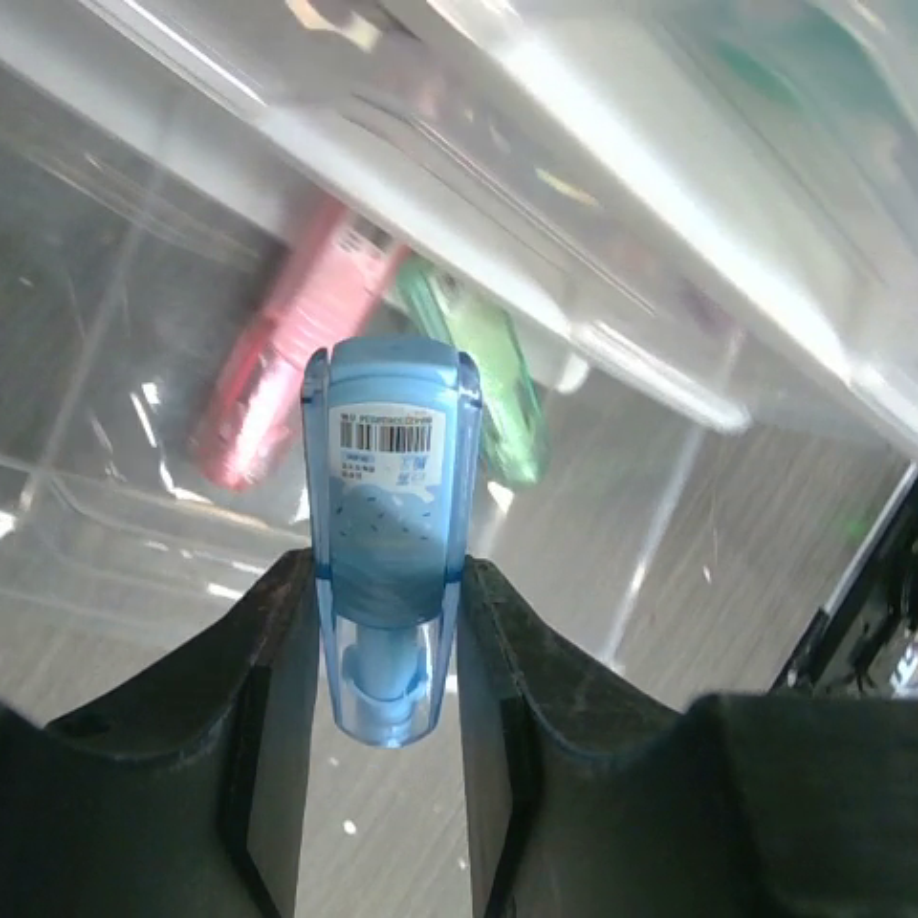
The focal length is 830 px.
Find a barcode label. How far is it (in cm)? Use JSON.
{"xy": [387, 442], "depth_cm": 12.6}
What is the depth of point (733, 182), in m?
0.107
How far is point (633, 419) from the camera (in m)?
0.311
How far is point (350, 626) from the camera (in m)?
0.141
